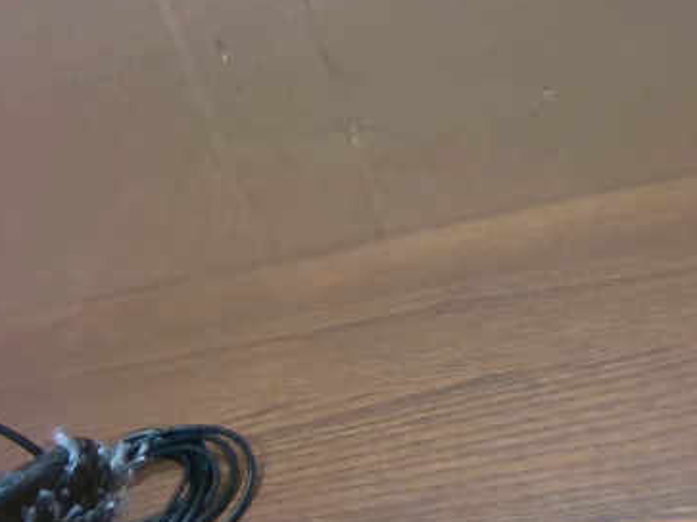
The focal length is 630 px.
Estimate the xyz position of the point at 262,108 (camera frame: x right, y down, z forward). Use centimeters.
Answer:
(-8.2, -15.0, 62.5)

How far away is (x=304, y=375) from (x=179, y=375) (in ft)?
0.416

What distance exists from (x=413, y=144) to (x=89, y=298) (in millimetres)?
442

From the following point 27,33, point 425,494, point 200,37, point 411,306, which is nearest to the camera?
point 425,494

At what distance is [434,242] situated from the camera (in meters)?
0.603

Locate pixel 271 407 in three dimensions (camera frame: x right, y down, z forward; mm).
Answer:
(-52, 104, 455)

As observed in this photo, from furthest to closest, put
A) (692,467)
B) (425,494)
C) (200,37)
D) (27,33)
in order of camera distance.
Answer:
(27,33)
(200,37)
(425,494)
(692,467)

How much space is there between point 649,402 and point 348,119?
1.277 feet

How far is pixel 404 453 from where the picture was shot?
367mm

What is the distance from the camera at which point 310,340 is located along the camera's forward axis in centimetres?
51.8

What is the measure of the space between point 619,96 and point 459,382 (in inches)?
12.22

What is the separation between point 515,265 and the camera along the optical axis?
0.511m

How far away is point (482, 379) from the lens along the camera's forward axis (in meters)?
0.399

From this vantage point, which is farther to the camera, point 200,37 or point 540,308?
point 200,37

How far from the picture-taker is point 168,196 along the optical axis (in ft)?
2.288

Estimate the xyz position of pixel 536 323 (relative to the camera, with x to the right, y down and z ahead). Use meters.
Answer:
(0.134, 0.044, 0.431)

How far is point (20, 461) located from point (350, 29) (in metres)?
0.444

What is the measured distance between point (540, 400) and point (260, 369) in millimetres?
232

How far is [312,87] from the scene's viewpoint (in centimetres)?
60.2

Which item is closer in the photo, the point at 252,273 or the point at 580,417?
the point at 580,417

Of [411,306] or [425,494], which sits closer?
[425,494]

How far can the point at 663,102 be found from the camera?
52.2cm

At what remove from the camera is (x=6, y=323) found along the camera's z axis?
2.653 ft
